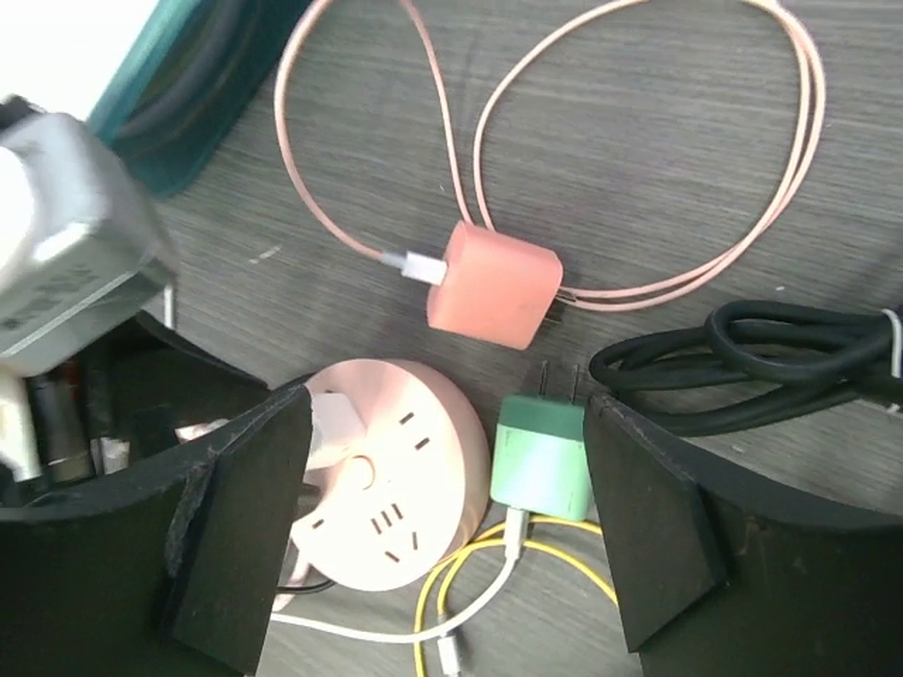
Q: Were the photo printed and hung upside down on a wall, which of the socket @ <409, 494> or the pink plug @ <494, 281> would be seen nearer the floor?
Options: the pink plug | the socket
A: the pink plug
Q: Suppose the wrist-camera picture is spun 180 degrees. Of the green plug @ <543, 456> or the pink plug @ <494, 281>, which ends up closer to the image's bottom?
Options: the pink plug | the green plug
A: the pink plug
